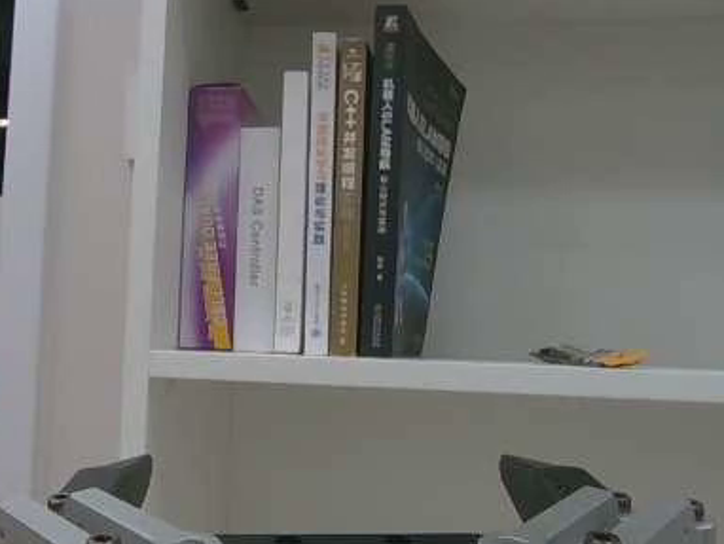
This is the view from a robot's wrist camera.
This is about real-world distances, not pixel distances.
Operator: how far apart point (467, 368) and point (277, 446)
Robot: About 30.2 cm.
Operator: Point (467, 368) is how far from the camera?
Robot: Its depth is about 47.8 cm.
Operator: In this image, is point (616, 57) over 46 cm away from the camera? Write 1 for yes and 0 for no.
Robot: 1
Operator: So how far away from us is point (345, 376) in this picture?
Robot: 48.4 cm from the camera.
